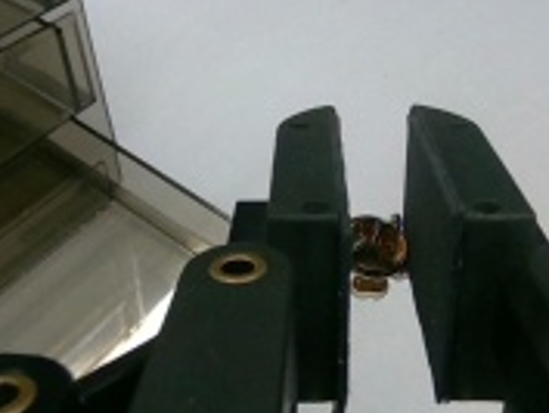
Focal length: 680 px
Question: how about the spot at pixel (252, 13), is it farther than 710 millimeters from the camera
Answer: no

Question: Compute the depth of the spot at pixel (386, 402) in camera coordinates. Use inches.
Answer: ~7.1 inches

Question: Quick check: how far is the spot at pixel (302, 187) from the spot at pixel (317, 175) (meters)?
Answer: ~0.004 meters

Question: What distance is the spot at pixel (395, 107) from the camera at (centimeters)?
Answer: ~26.2 centimeters

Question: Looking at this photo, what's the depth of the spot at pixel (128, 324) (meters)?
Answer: ~0.196 meters

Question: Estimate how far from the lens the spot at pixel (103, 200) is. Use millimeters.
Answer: ~224 millimeters

